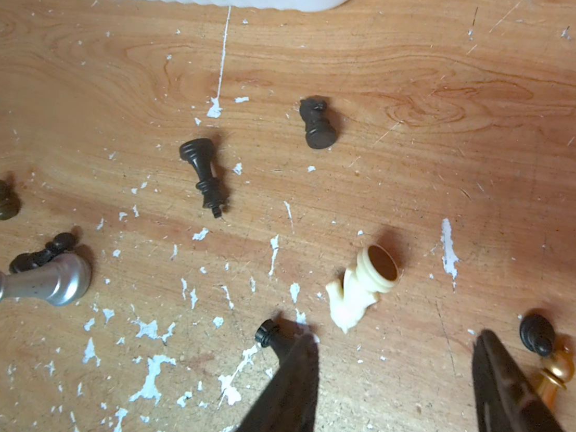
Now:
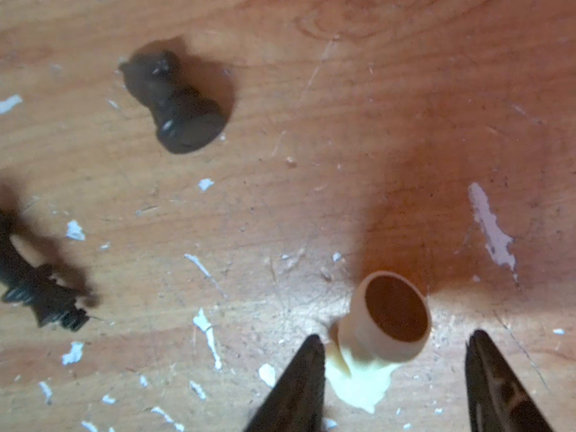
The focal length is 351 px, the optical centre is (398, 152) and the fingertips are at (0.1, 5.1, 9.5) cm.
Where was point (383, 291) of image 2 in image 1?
[378, 254]
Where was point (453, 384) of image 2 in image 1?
[398, 342]
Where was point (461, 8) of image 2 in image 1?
[464, 128]
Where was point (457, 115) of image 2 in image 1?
[447, 179]
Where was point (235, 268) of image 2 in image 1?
[305, 218]
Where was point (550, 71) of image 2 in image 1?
[501, 173]
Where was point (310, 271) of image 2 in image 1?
[343, 236]
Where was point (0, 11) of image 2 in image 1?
[261, 61]
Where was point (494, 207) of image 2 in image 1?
[453, 236]
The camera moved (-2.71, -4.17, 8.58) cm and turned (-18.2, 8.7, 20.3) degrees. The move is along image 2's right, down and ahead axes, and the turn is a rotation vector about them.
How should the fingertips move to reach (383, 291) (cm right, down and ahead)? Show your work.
Match in image 1: (378, 254)
Lens distortion: small
Without the rotation = (378, 254) rotated by (18.2, -8.7, -20.3) degrees = (343, 152)
Shift in y = 152 - 291 = -139 px
Pixels from centre = 152 - 152 = 0 px
Depth = (focal length · move down - pixels from centre · move ahead) / shift = (351 · (-4.17) - 0 · 8.58) / (-139) = (-1463.67 - 0) / (-139) = -1463.67 / (-139) = 10.5 cm
Right of the camera ≈ -0.4 cm
Down from the camera ≈ 3.9 cm
Offset = (right, down, depth) - fingertips = (-0.4, 3.9, 10.5) - (0.1, 5.1, 9.5) = (-0.5, -1.2, 1.0) cm
Would the fingertips close on that exact spot? maybe
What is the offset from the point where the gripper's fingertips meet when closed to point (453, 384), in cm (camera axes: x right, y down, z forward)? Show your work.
Match in image 1: (398, 342)
Lens distortion: small
Without the rotation = (398, 342) rotated by (18.2, -8.7, -20.3) degrees = (389, 216)
Shift in y = 216 - 384 = -168 px
Pixels from centre = 216 - 152 = 64 px
Depth = (focal length · move down - pixels from centre · move ahead) / shift = (351 · (-4.17) - 64 · 8.58) / (-168) = (-1463.67 - 549.12) / (-168) = -2012.79 / (-168) = 12.0 cm
Right of the camera ≈ 1.9 cm
Down from the camera ≈ 7.4 cm
Offset = (right, down, depth) - fingertips = (1.9, 7.4, 12.0) - (0.1, 5.1, 9.5) = (1.8, 2.3, 2.5) cm
Would the fingertips close on that exact spot? no
